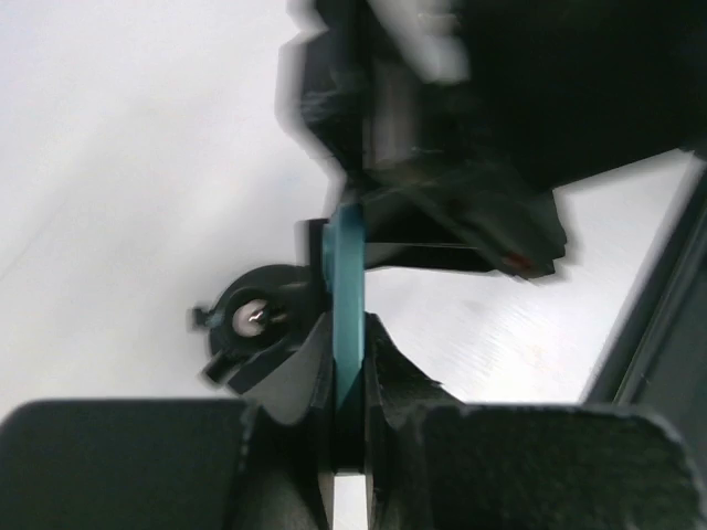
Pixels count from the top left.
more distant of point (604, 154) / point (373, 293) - Point (373, 293).
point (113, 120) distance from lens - 35.8 cm.
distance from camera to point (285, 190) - 35.5 cm.
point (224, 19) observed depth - 37.5 cm.
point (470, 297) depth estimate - 34.9 cm.
